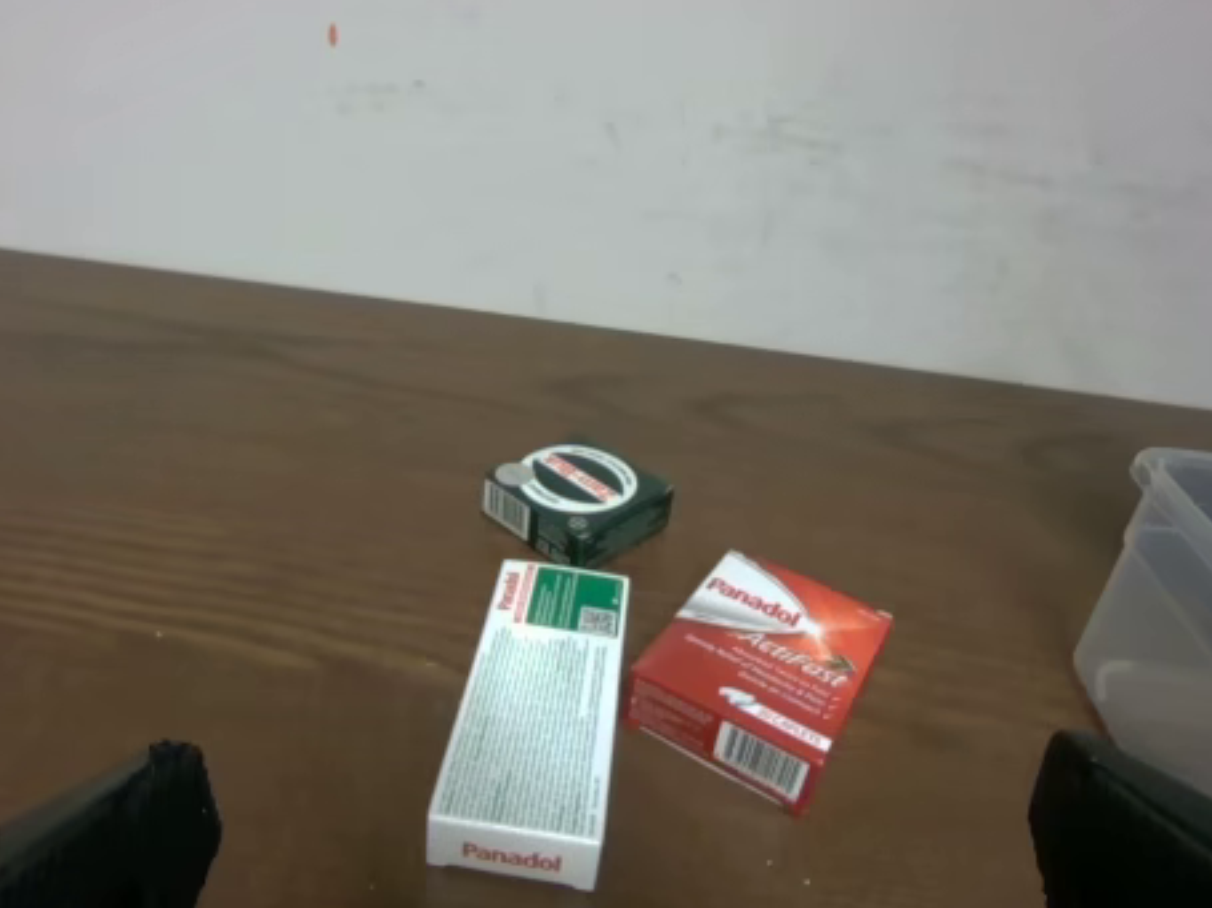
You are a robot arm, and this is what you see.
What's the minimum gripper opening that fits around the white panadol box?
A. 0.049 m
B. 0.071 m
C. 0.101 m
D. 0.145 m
A.
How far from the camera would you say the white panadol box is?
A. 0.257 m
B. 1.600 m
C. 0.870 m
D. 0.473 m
A.
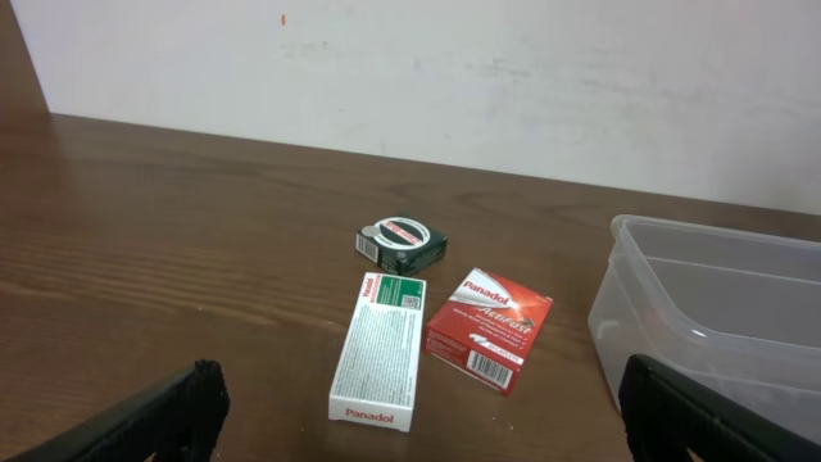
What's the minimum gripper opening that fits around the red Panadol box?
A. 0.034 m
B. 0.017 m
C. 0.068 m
C.
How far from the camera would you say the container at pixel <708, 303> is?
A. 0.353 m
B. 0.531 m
A.
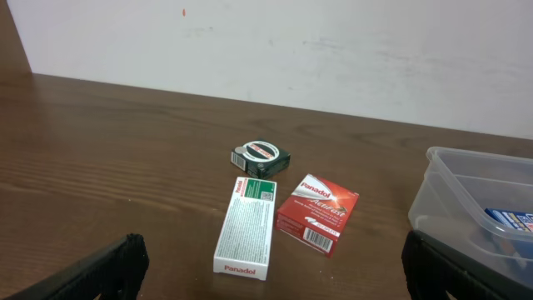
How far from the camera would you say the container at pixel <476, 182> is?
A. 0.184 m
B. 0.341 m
B.
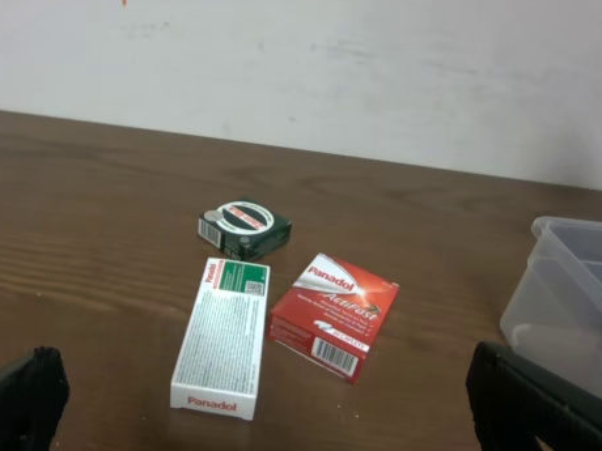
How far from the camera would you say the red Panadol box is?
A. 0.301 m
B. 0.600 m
A.
